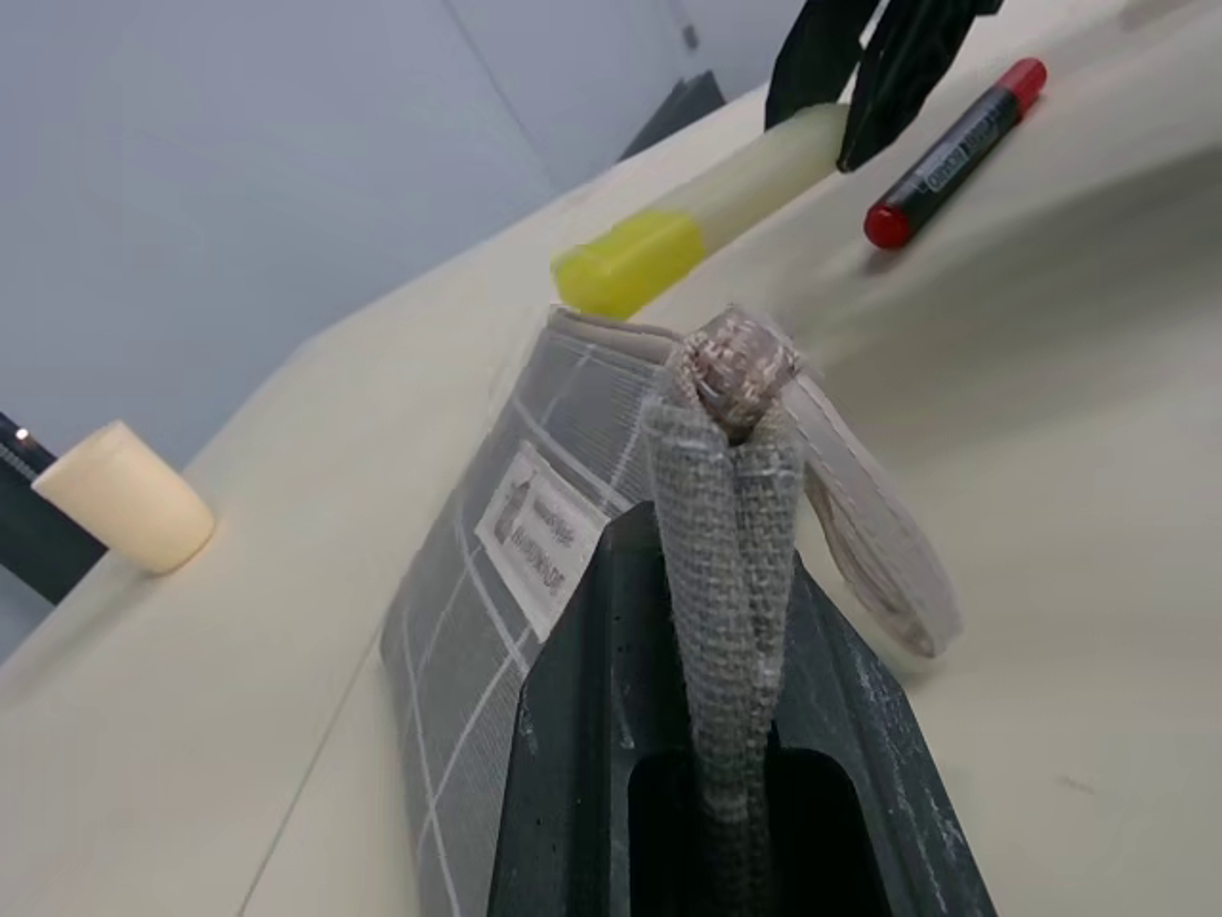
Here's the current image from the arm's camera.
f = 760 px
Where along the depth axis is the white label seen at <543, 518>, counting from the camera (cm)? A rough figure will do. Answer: 16 cm.
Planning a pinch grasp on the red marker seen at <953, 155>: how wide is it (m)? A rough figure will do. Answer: 0.02 m.
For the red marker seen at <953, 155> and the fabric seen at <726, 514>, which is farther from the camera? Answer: The red marker.
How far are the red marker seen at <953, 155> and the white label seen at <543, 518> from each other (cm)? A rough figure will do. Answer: 23 cm.
